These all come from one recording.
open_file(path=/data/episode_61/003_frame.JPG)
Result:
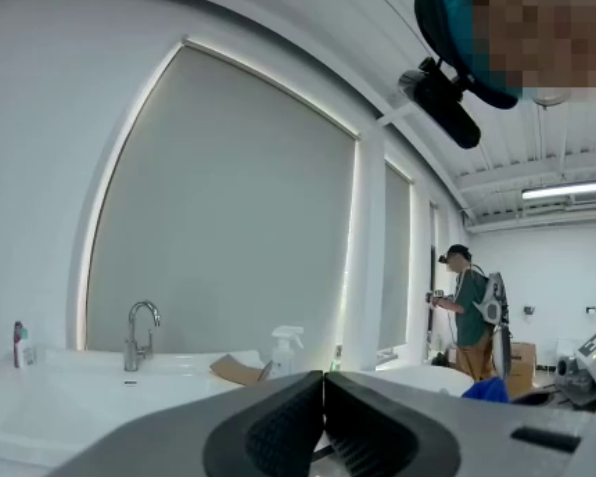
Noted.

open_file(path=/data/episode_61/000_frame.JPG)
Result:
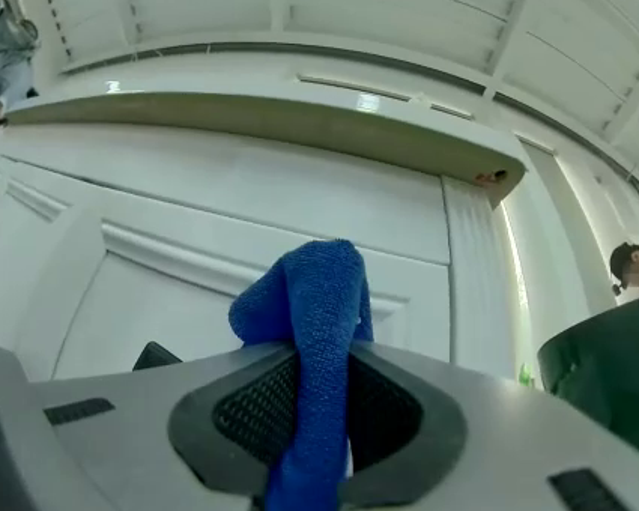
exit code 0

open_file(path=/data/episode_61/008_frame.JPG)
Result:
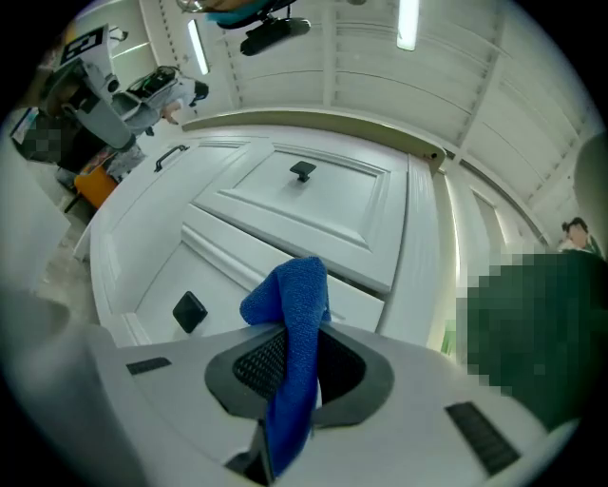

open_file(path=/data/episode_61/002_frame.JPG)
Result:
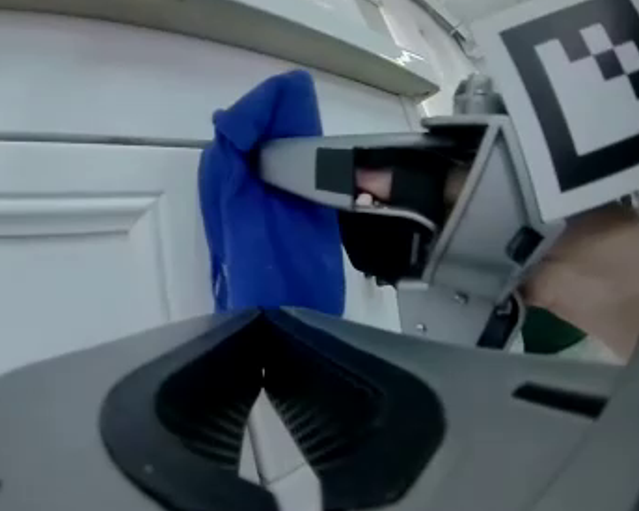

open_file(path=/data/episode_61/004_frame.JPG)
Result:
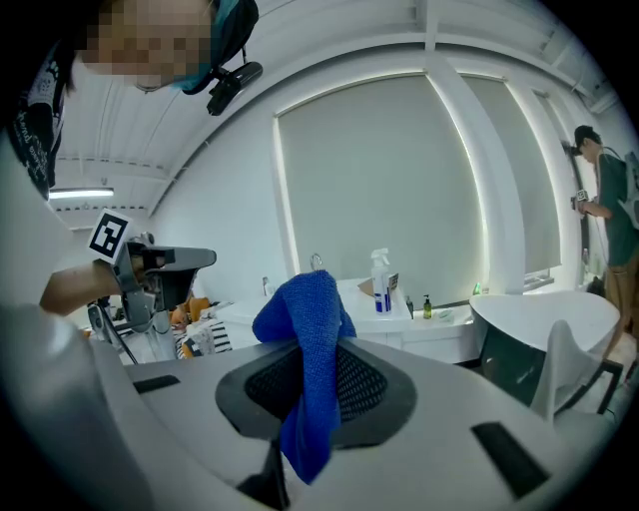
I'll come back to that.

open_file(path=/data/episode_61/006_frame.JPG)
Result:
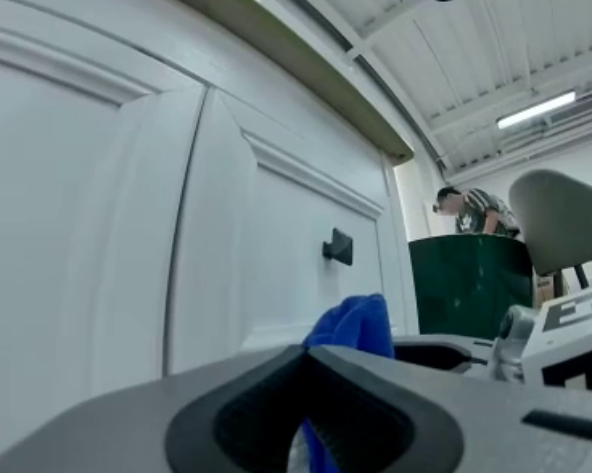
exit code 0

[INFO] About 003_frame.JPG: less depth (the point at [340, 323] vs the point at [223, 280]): The point at [223, 280]
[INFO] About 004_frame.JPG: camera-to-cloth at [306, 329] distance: 9 centimetres
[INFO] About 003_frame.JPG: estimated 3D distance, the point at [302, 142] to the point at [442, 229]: 252 centimetres
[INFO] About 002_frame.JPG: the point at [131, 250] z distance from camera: 13 centimetres
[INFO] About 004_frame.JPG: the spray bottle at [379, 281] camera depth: 52 centimetres
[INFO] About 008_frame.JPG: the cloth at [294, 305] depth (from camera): 9 centimetres
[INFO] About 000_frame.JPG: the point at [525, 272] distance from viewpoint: 86 centimetres
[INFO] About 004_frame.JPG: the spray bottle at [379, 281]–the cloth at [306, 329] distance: 49 centimetres
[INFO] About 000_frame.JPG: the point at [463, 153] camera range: 17 centimetres
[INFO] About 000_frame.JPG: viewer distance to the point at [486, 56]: 126 centimetres
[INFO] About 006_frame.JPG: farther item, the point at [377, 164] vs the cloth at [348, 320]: The point at [377, 164]
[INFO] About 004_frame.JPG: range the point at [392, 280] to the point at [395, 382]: 68 centimetres
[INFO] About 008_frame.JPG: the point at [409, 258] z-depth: 13 centimetres
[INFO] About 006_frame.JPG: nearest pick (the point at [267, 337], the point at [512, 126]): The point at [267, 337]
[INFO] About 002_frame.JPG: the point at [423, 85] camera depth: 34 centimetres
